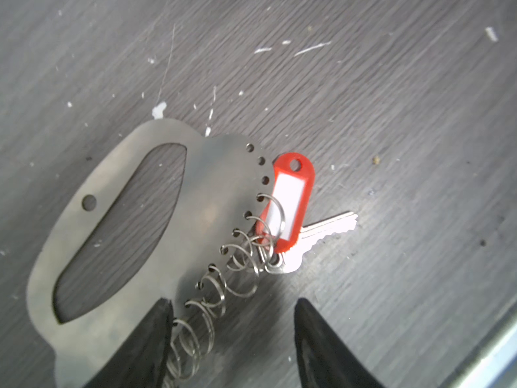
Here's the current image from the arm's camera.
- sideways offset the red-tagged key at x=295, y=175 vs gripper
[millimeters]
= 35 right
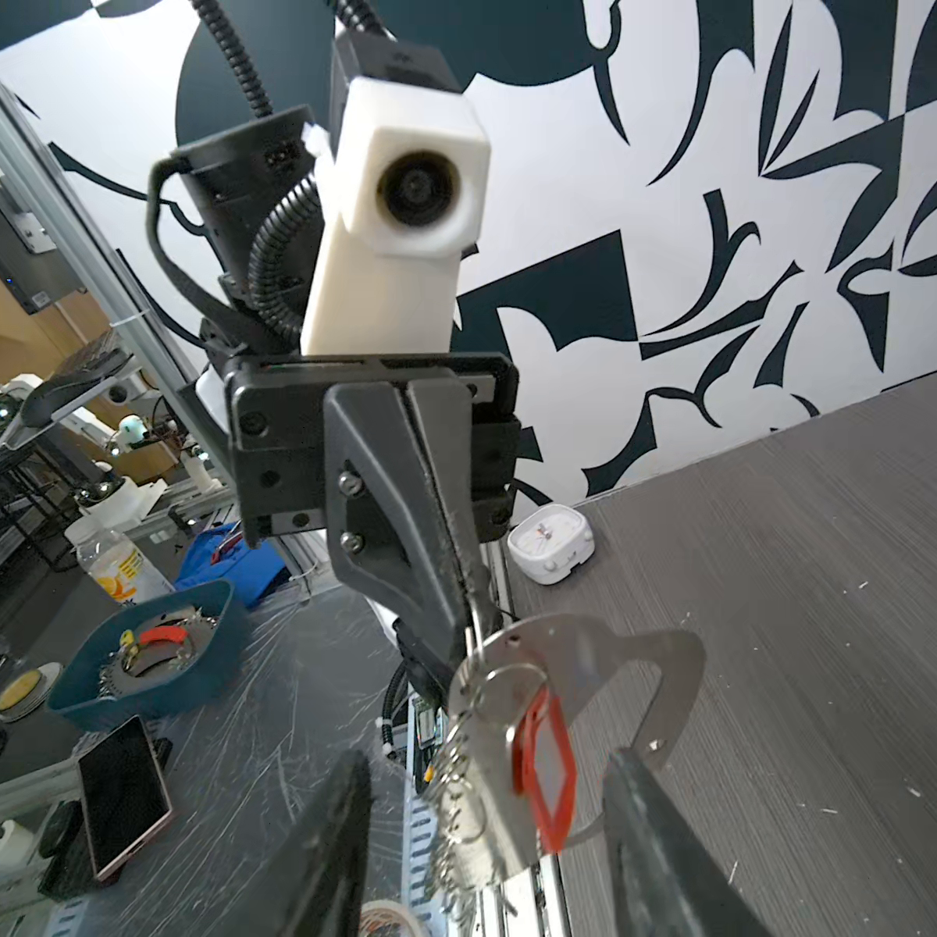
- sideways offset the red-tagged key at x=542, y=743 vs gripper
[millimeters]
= 13 right
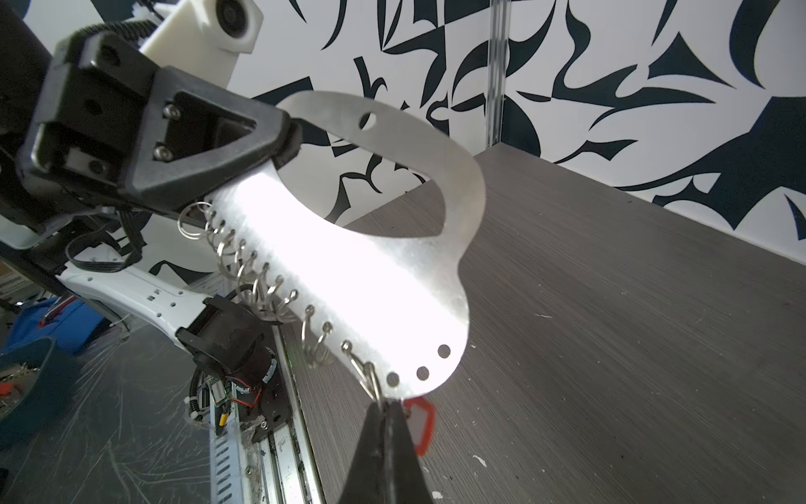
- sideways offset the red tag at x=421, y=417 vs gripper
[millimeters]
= 45 right
